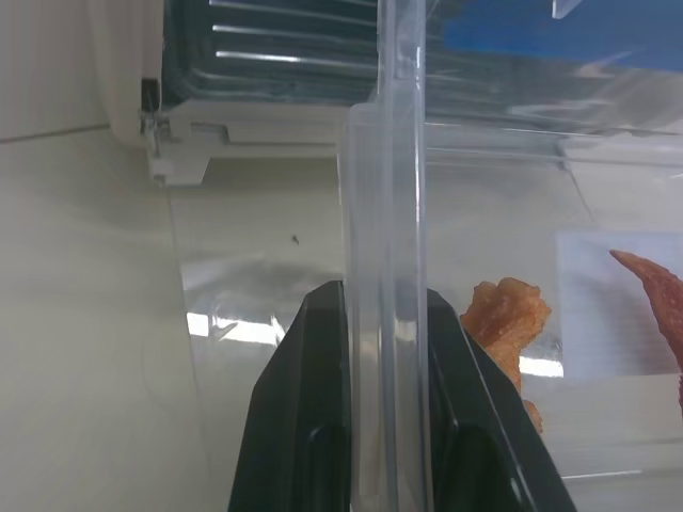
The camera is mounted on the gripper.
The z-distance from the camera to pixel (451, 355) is 6.7 centimetres.
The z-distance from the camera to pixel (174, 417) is 15.9 centimetres.
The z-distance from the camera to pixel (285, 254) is 19.2 centimetres.
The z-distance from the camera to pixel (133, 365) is 16.0 centimetres.
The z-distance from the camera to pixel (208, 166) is 19.1 centimetres.
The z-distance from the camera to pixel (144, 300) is 16.9 centimetres.
